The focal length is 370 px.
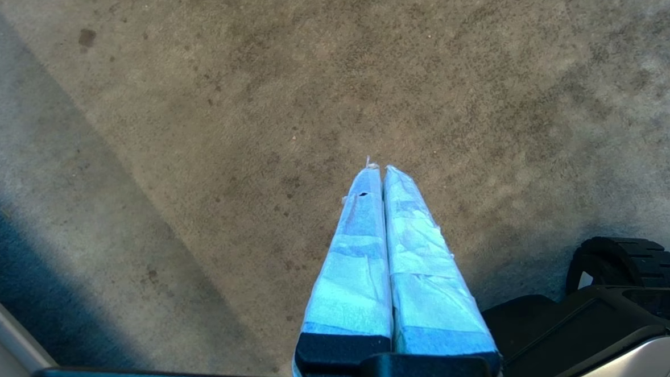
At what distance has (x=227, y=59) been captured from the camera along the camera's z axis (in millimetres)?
469

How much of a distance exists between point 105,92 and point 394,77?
373mm

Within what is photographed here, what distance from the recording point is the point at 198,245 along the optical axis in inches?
20.80

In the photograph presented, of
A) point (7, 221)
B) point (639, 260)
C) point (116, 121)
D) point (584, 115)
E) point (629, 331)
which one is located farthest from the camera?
point (7, 221)

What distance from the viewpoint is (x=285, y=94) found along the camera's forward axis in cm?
47.5

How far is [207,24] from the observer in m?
0.462

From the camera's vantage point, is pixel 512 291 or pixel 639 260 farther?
pixel 512 291

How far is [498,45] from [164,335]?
621mm

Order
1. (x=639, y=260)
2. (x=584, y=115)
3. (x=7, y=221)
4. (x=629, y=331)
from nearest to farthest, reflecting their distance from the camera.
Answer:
(x=629, y=331) → (x=639, y=260) → (x=584, y=115) → (x=7, y=221)

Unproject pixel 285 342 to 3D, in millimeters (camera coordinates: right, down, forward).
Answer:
(-75, 233, 556)

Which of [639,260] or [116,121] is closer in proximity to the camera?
[639,260]

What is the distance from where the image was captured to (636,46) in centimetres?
44.0

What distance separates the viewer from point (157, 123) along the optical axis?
0.493 meters

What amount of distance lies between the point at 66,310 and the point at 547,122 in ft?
2.423

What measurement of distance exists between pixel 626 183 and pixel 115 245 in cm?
71.4

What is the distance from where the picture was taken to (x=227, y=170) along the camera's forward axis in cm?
50.2

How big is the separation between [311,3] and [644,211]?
1.697ft

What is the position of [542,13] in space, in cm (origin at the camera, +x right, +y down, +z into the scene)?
(25.0, -21.0, 43.8)

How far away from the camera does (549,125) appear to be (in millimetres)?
467

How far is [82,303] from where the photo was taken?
0.561m

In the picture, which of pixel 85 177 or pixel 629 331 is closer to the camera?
pixel 629 331

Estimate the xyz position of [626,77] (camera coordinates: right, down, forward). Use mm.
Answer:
(363, -138, 449)

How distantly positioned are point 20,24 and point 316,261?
48.1cm
